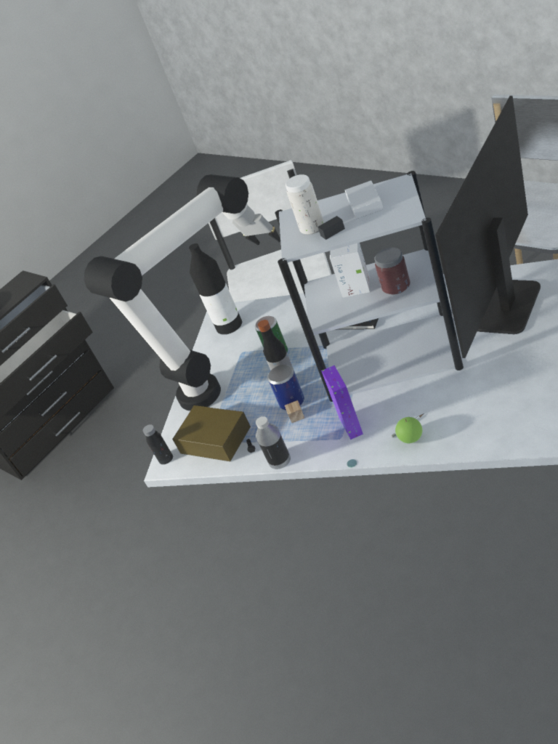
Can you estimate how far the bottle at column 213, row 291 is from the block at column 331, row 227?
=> approx. 0.65 m
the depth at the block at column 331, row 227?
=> approx. 1.96 m
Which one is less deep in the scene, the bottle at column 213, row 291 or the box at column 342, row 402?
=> the box
